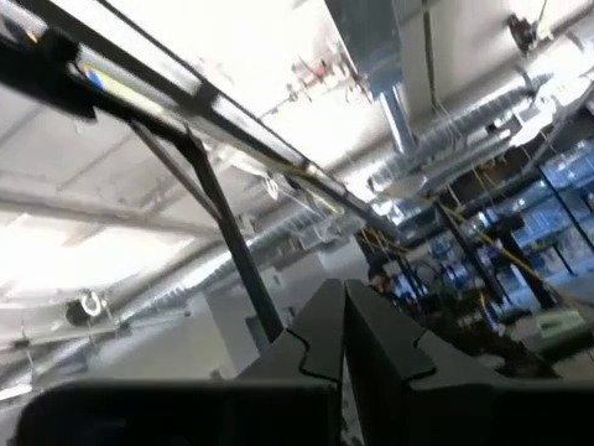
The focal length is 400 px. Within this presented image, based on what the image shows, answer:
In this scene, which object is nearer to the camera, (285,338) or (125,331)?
(285,338)

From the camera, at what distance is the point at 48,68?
2.209 ft

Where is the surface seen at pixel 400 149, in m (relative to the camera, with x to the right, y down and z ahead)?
(1.162, -0.826, 4.466)

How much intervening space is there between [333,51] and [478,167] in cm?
322.6

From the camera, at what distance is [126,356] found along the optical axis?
16.828 ft

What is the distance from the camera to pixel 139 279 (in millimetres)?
5023

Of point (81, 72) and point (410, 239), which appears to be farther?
point (410, 239)

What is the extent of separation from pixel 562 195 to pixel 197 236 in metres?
4.427

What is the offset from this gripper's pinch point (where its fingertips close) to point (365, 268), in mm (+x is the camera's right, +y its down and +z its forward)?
(889, 571, 5116)

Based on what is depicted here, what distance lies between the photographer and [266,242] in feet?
17.146

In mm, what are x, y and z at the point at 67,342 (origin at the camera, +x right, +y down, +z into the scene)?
(-2810, 1464, 4957)

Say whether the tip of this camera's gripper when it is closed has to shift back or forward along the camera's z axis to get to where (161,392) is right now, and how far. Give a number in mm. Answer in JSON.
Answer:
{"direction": "back", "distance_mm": 73}

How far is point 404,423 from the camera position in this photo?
0.195 feet

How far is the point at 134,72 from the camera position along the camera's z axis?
1.374m

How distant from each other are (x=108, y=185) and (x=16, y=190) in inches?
25.51

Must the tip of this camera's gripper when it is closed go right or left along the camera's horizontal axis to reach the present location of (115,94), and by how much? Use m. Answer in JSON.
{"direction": "left", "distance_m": 0.375}

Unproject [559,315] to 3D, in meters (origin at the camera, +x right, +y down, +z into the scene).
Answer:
(0.788, 0.276, 1.163)

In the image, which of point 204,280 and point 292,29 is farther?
point 204,280

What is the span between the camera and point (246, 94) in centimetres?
293.8

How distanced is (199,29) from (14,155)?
4.749 feet

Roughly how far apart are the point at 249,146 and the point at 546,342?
156.5 centimetres

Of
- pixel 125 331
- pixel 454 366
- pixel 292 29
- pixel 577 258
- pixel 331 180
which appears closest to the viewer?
pixel 454 366

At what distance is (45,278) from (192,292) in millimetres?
1780

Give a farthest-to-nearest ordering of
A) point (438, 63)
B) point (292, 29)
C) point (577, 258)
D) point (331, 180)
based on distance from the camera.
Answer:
1. point (577, 258)
2. point (438, 63)
3. point (331, 180)
4. point (292, 29)

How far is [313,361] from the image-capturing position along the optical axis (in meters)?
0.063

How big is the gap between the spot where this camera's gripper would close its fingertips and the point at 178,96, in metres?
1.614

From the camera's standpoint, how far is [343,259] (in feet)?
17.341
